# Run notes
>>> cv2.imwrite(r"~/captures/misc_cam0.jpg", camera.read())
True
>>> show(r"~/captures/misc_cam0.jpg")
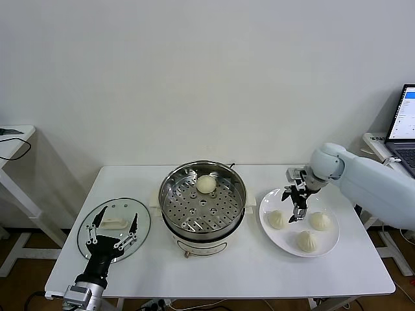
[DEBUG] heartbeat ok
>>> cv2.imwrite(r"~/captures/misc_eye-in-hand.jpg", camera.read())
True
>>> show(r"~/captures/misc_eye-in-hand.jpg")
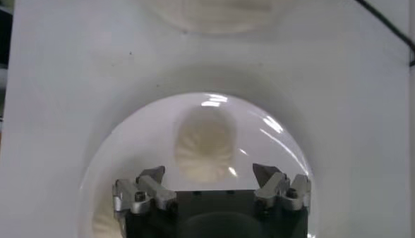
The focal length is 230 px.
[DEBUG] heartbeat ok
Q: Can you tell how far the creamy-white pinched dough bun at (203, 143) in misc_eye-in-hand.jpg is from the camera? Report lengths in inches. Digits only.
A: 11.6
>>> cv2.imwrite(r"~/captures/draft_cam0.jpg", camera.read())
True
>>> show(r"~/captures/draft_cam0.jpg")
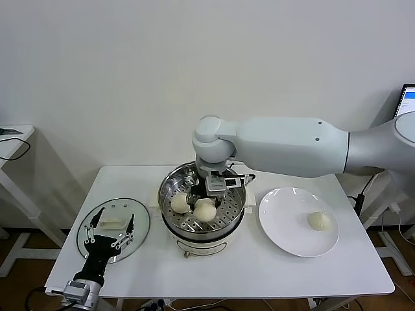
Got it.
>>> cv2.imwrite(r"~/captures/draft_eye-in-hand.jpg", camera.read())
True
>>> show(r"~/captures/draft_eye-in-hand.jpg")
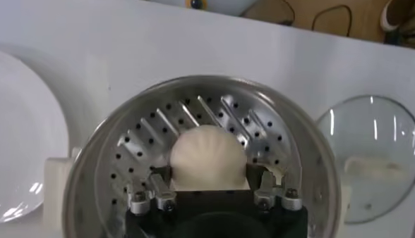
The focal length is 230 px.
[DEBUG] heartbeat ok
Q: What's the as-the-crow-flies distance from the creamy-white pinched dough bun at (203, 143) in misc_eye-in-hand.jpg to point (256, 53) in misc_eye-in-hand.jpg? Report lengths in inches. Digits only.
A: 6.5
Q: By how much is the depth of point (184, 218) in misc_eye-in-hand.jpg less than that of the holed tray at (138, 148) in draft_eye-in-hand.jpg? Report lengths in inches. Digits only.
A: 6.4
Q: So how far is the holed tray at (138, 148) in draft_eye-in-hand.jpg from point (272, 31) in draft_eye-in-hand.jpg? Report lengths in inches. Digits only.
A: 13.0
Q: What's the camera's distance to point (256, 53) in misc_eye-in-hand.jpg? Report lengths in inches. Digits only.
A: 14.0
